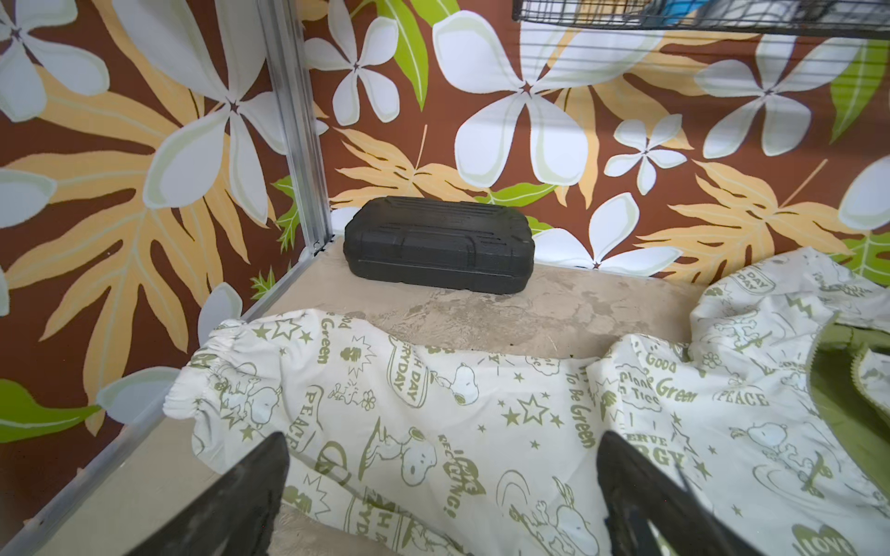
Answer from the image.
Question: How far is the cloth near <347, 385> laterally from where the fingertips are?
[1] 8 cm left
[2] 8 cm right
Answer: 1

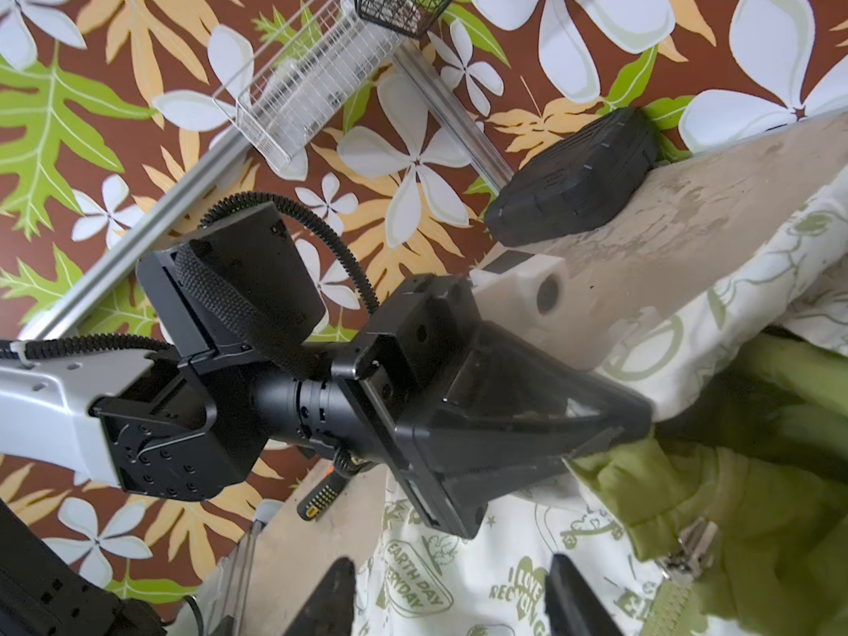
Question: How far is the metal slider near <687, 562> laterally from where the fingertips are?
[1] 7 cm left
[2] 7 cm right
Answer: 2

